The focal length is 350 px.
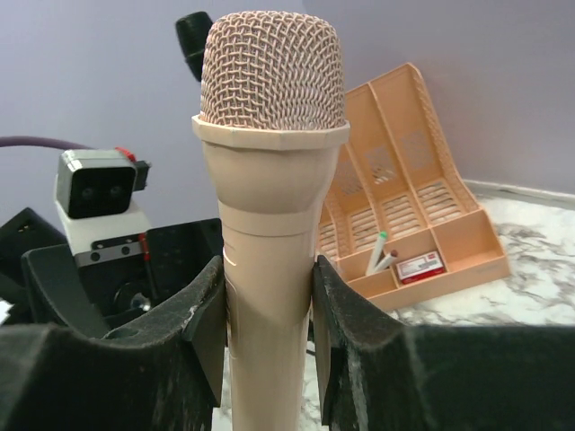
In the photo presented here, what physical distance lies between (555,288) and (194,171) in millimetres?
657

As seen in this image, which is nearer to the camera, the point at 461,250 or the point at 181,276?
the point at 181,276

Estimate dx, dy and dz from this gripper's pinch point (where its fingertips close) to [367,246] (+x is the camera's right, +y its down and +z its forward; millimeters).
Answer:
(167, 40, 585)

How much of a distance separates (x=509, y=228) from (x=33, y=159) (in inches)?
32.37

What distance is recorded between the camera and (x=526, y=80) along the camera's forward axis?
52.9 cm

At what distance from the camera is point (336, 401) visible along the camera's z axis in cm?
8.2

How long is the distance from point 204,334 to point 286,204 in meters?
0.043

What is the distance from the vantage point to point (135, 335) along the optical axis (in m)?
0.070

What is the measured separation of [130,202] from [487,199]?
0.654 m

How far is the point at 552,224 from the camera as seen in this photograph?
562mm

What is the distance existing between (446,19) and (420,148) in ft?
0.850

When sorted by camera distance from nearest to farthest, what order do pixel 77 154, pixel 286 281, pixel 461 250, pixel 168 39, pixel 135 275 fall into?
pixel 286 281 → pixel 77 154 → pixel 135 275 → pixel 461 250 → pixel 168 39

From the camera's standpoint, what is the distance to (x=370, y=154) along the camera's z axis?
30.29 inches

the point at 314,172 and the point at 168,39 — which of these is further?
the point at 168,39

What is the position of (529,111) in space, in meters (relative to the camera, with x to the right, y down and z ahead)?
(0.383, -0.170, 0.557)

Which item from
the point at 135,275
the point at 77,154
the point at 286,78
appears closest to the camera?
the point at 286,78

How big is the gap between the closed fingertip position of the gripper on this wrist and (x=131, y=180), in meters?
0.147

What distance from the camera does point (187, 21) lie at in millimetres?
350

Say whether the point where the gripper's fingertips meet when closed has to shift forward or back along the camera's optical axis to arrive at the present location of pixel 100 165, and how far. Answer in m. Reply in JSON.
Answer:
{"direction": "forward", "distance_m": 0.073}

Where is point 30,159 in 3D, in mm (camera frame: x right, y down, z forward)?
(-442, -100, 593)

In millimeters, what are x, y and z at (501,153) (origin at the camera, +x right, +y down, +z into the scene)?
(393, -119, 649)

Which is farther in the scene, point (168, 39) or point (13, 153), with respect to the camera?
point (168, 39)

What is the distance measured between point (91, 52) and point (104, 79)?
0.153 ft

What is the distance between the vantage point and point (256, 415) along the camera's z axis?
140 millimetres

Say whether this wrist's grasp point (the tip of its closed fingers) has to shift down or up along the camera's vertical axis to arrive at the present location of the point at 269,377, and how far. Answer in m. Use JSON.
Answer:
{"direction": "down", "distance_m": 0.040}

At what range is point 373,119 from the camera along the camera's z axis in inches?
28.53

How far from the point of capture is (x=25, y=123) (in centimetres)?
59.2
